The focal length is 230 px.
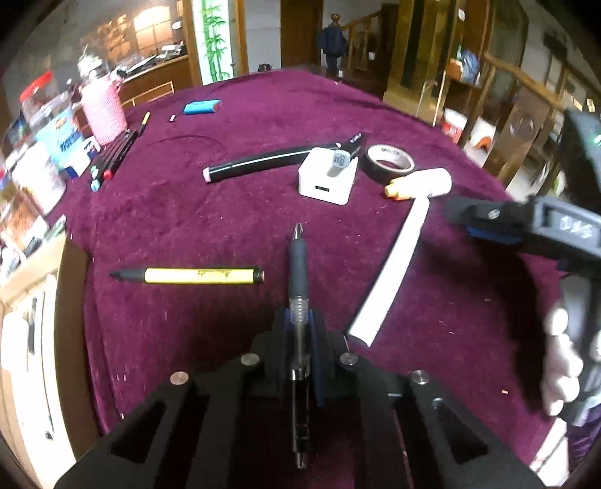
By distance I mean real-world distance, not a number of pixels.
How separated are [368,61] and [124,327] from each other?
3.558m

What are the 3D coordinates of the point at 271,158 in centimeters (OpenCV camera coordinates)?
(-2.7, -9.2, 21.3)

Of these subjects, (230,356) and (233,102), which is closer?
(230,356)

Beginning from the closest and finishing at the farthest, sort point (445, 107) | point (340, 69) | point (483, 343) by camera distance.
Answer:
point (483, 343), point (445, 107), point (340, 69)

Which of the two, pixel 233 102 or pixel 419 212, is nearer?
pixel 419 212

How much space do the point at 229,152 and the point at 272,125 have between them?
8.7cm

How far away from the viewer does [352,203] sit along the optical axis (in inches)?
7.63

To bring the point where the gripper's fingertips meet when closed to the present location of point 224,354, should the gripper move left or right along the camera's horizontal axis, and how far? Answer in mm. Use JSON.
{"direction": "left", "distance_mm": 43}

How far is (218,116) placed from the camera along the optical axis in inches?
12.56

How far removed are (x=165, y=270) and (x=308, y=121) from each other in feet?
0.904

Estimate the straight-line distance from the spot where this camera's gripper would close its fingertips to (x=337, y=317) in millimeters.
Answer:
25

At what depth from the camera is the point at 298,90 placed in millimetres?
399

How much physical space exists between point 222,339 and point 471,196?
11.12 inches

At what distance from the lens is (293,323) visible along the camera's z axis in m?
0.110

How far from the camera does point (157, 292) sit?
0.467ft

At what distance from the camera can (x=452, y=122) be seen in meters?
1.625

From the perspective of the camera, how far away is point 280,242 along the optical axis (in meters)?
0.169

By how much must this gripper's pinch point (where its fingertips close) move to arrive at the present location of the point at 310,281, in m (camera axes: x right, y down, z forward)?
(0.008, -0.016, 0.020)

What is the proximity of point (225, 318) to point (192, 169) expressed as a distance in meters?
0.180

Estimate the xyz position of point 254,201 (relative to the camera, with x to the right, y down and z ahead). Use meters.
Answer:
(-0.039, -0.044, 0.195)

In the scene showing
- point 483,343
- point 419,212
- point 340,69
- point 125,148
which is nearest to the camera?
point 483,343

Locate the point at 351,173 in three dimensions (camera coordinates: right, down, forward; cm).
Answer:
(4.4, -6.6, 18.3)

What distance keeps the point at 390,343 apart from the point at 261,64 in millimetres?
4909

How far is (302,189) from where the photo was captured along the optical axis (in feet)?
0.634

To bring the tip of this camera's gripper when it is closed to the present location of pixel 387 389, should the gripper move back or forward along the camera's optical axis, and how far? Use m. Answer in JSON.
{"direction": "back", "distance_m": 0.074}

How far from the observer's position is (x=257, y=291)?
5.75 inches

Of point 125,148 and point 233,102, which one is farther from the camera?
point 233,102
